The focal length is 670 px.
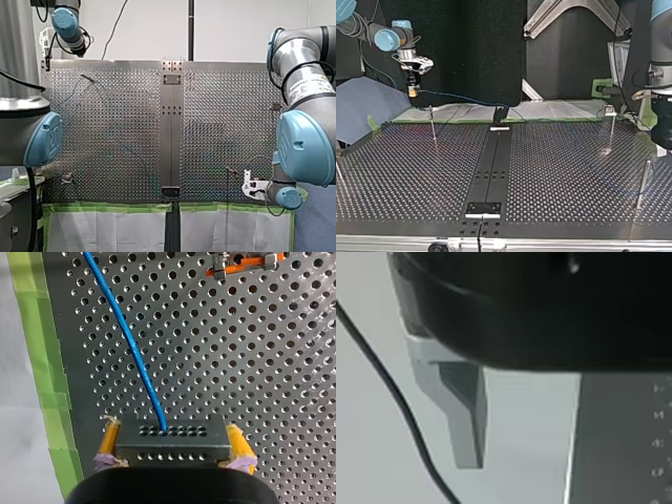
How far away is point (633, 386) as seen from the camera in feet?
1.361

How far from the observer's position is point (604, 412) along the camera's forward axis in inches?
15.96

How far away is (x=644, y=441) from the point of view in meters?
0.391

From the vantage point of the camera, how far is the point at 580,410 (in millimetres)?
407

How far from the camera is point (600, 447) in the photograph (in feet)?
1.284

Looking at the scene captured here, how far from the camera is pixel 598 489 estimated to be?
37.6cm
